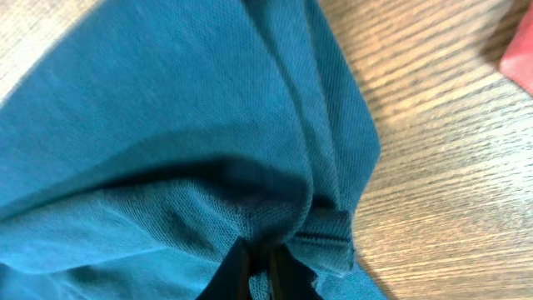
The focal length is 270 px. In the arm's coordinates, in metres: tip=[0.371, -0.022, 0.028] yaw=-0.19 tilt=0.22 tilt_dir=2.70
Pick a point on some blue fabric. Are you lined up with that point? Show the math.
Blue fabric: pixel (189, 137)
Where the gripper would land: (268, 231)
Offset right in the picture ≈ -0.044 m
Offset up in the picture ≈ 0.025 m
Picture right, in the arm's axes = (cos(yaw), sin(yaw)) = (cos(-0.19), sin(-0.19)) = (0.982, -0.189)
Picture up, in the arm's axes = (-sin(yaw), cos(yaw)) = (0.189, 0.982)
Move = offset right · picture right + offset up · picture up = -0.044 · (0.982, -0.189) + 0.025 · (0.189, 0.982) = (-0.038, 0.033) m
Goal = tip + move = (0.371, -0.022) + (-0.038, 0.033) = (0.333, 0.011) m
Length of the move = √((-0.038)² + 0.033²) = 0.050 m
Lined up (within 0.02 m)? 0.050 ≥ 0.02, so no
